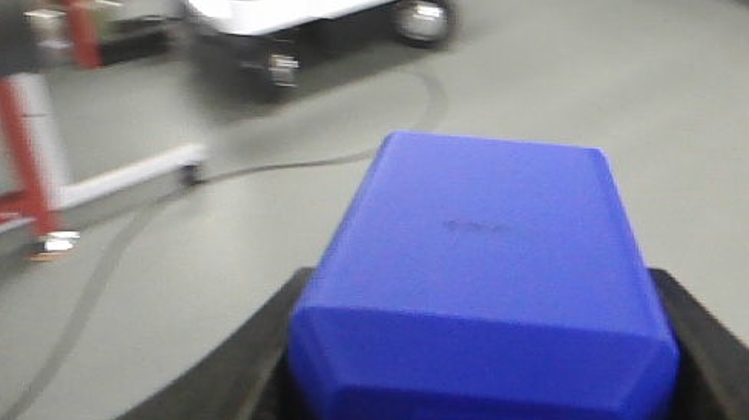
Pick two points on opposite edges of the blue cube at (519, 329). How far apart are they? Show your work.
Actual size ≈ 4.6 cm
Edges: (289, 329), (673, 329)
Size in the image = 673 - 289 = 384 px
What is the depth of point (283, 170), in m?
1.770
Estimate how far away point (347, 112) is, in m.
1.987
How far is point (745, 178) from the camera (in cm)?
184.0
